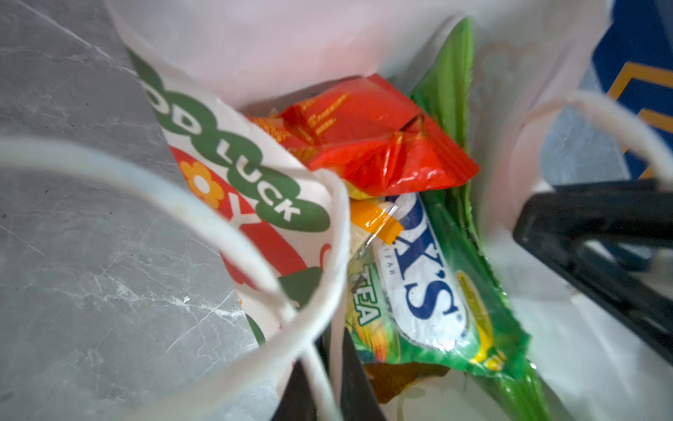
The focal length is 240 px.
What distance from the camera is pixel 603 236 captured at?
0.061 m

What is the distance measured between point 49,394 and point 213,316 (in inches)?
7.09

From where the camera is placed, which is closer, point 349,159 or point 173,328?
point 349,159

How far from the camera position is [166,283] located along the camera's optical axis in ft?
0.924

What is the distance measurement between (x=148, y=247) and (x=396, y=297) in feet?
0.989

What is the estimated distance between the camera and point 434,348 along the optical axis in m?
0.108

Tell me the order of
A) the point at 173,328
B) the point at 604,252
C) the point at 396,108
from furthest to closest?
the point at 173,328, the point at 396,108, the point at 604,252

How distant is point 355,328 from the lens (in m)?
0.115

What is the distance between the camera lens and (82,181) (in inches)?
10.85

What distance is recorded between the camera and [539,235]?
0.072 meters

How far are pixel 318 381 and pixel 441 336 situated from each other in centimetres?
6.9

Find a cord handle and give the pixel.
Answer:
[145, 174]

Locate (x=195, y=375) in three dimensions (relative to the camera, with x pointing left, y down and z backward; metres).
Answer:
(0.159, 0.188, -0.280)

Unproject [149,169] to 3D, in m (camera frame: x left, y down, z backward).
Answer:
(0.219, -0.042, -0.287)

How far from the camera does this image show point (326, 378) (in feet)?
0.216

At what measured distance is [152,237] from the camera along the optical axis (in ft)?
0.929

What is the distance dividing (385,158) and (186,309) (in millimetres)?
304

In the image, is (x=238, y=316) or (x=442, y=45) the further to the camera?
(x=238, y=316)
